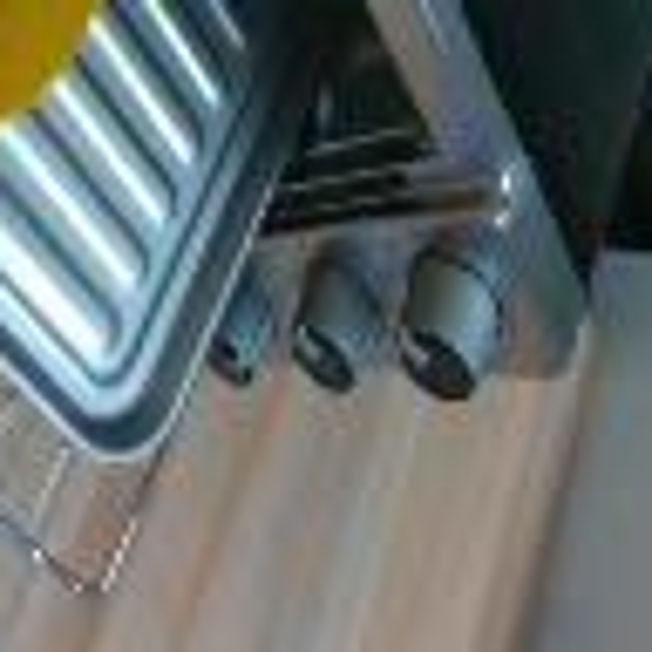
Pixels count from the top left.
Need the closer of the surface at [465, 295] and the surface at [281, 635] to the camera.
surface at [465, 295]

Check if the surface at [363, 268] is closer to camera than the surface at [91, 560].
yes

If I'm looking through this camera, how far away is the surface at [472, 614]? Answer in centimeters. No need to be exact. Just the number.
59

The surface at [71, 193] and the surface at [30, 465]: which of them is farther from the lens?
surface at [30, 465]

